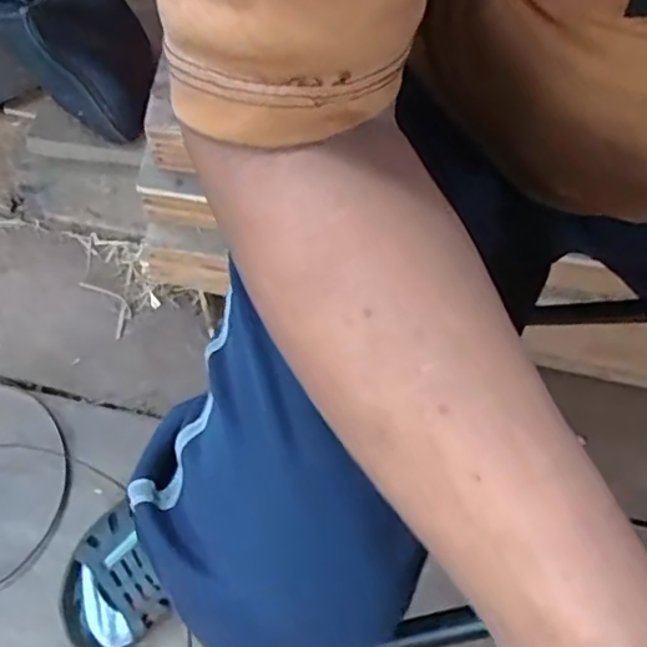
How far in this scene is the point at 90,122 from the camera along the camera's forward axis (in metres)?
0.78

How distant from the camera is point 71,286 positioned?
2.588 feet

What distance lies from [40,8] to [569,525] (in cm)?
73.3

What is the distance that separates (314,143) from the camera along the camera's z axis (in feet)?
0.67

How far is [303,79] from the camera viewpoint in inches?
7.53

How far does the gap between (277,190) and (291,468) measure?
0.12m

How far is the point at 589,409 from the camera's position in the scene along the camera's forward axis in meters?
0.82

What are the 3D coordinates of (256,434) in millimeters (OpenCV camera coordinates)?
(-29, 43, 284)

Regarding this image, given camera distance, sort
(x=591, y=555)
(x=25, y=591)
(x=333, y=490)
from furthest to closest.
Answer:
(x=25, y=591), (x=333, y=490), (x=591, y=555)

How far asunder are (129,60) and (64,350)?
0.33m

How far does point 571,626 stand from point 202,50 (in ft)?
0.59

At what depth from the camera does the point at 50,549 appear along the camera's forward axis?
66.2 centimetres

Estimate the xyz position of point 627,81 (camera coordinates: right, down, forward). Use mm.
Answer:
(116, -96, 284)

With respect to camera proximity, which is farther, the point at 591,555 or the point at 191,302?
the point at 191,302

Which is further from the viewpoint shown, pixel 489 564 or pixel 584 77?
pixel 584 77

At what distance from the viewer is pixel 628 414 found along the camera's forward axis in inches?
32.53

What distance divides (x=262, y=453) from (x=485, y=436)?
0.355 ft

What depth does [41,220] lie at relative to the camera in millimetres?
817

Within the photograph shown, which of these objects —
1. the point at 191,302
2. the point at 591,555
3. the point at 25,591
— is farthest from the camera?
the point at 191,302

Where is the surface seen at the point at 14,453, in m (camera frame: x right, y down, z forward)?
(-0.315, 0.130, 0.684)

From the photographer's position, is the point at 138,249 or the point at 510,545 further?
the point at 138,249

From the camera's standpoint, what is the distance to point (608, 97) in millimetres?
290

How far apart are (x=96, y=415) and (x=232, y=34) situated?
0.60 m
